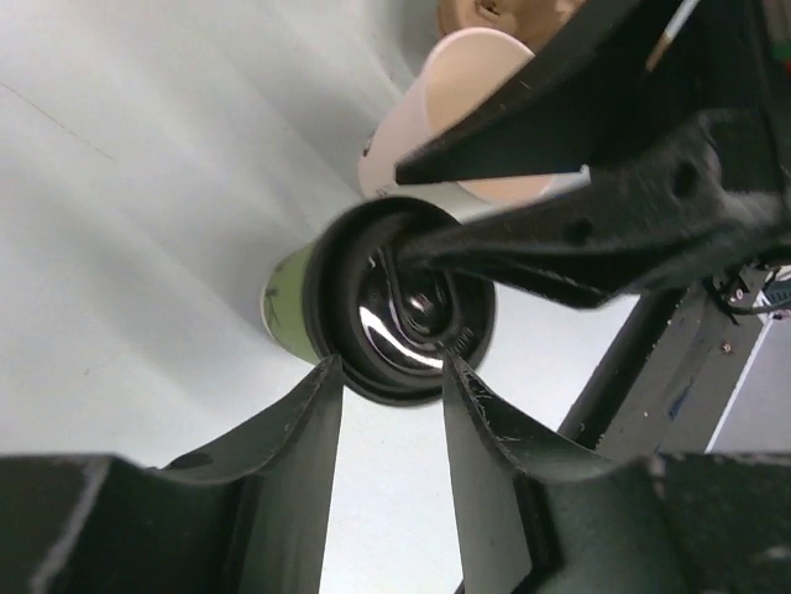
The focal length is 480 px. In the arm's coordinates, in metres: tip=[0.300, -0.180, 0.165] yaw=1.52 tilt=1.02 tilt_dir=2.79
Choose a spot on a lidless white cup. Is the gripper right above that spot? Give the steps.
Lidless white cup: pixel (476, 58)
Where the gripper would land: (359, 355)
Error right in the image ≈ 0.077 m
Error up in the image ≈ 0.149 m
Image right, in the arm's axes = (cos(yaw), sin(yaw)) = (cos(1.52), sin(1.52)) = (0.051, 0.999)
Image up, in the arm's axes = (-sin(yaw), cos(yaw)) = (-0.999, 0.051)
Move = error right × image right + error up × image up = 0.077 × (0.051, 0.999) + 0.149 × (-0.999, 0.051) = (-0.145, 0.085) m
Target = tip + move = (0.300, -0.180) + (-0.145, 0.085) = (0.155, -0.095) m
Distance to move = √((-0.145)² + 0.085²) = 0.168 m
Lined up (within 0.02 m)? 0.168 ≥ 0.02, so no
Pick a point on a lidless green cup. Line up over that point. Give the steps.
Lidless green cup: pixel (339, 297)
Where the gripper would land: (359, 355)
Error right in the image ≈ -0.007 m
Error up in the image ≈ 0.021 m
Image right, in the arm's axes = (cos(yaw), sin(yaw)) = (cos(1.52), sin(1.52)) = (0.051, 0.999)
Image up, in the arm's axes = (-sin(yaw), cos(yaw)) = (-0.999, 0.051)
Move = error right × image right + error up × image up = -0.007 × (0.051, 0.999) + 0.021 × (-0.999, 0.051) = (-0.021, -0.006) m
Target = tip + move = (0.300, -0.180) + (-0.021, -0.006) = (0.279, -0.186) m
Distance to move = √((-0.021)² + (-0.006)²) = 0.022 m
Already lined up (within 0.02 m)? 0.022 ≥ 0.02, so no
